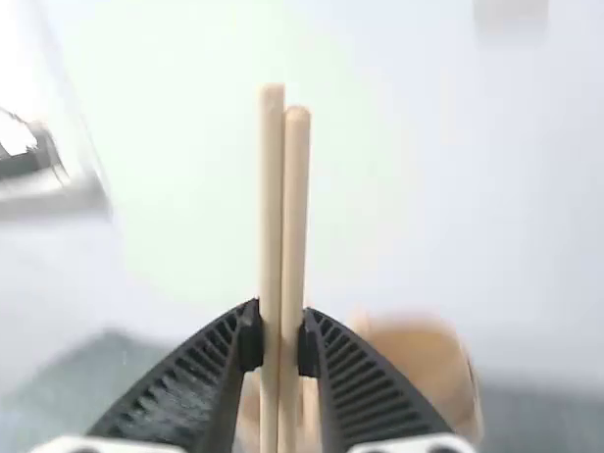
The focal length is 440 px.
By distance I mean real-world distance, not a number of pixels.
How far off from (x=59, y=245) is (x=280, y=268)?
0.792 meters

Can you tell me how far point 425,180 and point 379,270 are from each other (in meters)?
0.127

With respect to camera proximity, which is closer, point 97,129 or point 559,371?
point 559,371

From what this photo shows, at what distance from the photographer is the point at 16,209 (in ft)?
2.604

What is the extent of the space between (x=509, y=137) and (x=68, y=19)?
0.571m

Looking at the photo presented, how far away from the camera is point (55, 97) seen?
652 mm

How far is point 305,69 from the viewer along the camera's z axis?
49.0 centimetres

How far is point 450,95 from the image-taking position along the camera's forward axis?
17.31 inches

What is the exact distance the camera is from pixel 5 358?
1.022 metres

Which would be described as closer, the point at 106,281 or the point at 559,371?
the point at 559,371

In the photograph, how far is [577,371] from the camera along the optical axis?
0.487 metres

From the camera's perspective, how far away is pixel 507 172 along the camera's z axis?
0.445m

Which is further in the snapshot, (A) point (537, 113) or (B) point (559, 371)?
(B) point (559, 371)

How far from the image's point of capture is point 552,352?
0.492 m

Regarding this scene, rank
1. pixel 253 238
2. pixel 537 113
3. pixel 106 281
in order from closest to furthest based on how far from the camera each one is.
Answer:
pixel 537 113
pixel 253 238
pixel 106 281

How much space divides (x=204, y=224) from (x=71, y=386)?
0.324 meters

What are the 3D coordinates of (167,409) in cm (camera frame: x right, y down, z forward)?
(-2.5, 3.4, 8.4)

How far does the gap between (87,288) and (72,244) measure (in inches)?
3.40

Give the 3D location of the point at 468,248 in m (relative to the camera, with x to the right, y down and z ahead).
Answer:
(0.185, 0.025, 0.490)

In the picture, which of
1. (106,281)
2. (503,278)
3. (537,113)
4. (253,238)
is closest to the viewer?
(537,113)

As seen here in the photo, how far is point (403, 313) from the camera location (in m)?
0.552

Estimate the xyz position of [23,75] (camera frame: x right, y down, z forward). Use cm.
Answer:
(-41.3, -22.3, 65.9)

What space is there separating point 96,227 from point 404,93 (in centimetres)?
53.8
